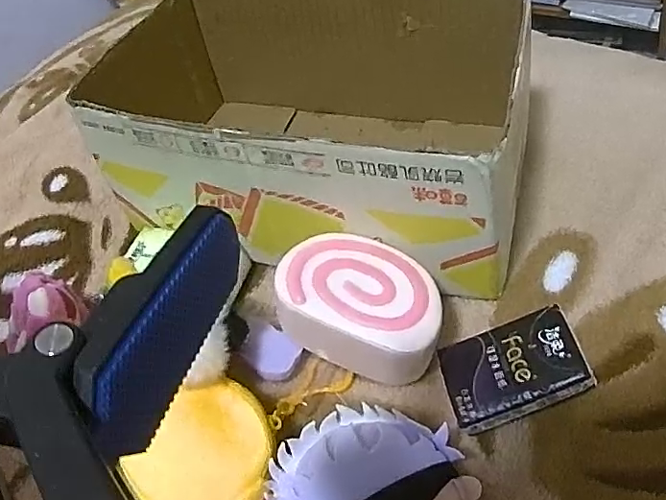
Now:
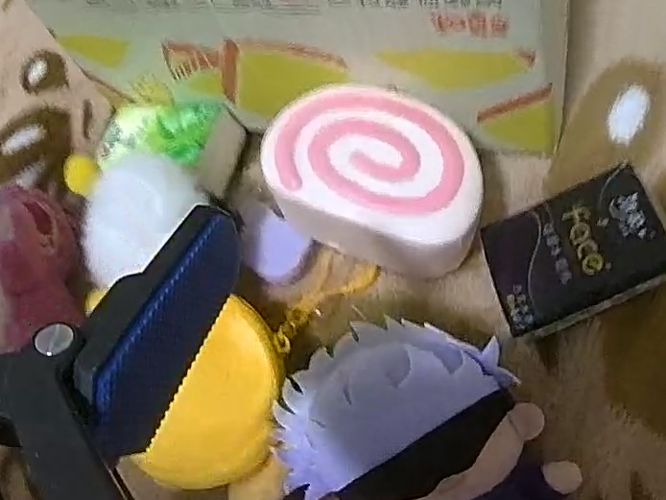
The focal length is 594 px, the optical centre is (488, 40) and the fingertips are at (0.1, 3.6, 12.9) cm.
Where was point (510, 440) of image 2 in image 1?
out of view
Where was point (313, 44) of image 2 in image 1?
[320, 199]
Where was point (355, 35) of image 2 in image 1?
[354, 195]
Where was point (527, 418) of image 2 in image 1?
[467, 487]
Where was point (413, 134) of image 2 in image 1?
[391, 273]
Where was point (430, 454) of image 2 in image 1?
out of view
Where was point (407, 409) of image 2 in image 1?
[376, 467]
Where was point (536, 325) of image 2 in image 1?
[478, 420]
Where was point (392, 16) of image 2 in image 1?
[383, 185]
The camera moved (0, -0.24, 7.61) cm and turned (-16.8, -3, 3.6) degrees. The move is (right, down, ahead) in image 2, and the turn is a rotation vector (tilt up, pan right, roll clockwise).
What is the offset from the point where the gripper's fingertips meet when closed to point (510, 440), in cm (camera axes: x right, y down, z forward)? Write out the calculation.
In image 1: out of view, so can't triangulate
Depth by eye ~ 15.8 cm
Right of the camera ~ 0.7 cm
Down from the camera ~ 12.8 cm
From the fingertips = (right, down, depth) - fingertips = (0.7, 12.8, 15.8) - (0.1, 3.6, 12.9) = (0.6, 9.2, 2.9) cm
Between the fingers? no
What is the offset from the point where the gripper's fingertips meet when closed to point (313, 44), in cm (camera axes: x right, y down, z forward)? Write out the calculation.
In image 1: (320, 199)
Lens distortion: too large to triangulate
Depth by eye ~ 20.8 cm
Right of the camera ~ -6.3 cm
Down from the camera ~ 0.1 cm
From the fingertips = (right, down, depth) - fingertips = (-6.3, 0.1, 20.8) - (0.1, 3.6, 12.9) = (-6.4, -3.5, 7.9) cm
Between the fingers? no
